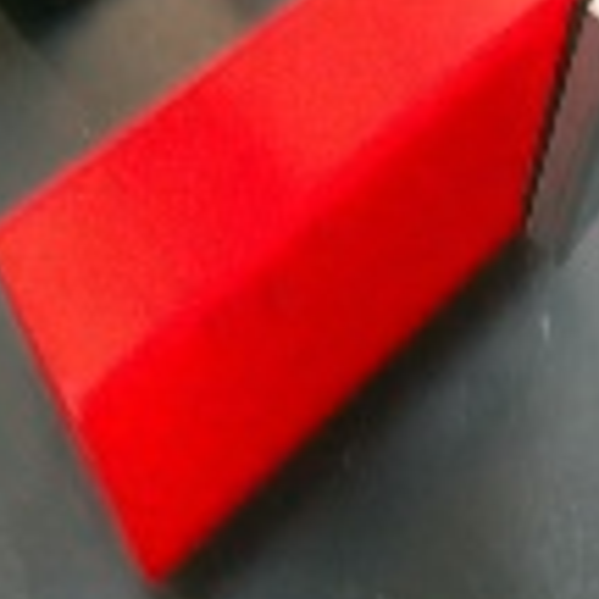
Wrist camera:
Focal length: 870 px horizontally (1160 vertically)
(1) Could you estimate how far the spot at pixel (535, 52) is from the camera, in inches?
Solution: around 5.6 in
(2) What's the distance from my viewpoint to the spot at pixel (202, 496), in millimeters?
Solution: around 129 mm
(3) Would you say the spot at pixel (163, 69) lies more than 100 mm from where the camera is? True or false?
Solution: true
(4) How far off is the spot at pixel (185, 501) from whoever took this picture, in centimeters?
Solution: around 12.7 cm
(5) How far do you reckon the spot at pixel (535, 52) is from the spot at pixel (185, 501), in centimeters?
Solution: around 7.7 cm
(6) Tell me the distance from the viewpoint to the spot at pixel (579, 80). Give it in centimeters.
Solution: around 12.2 cm
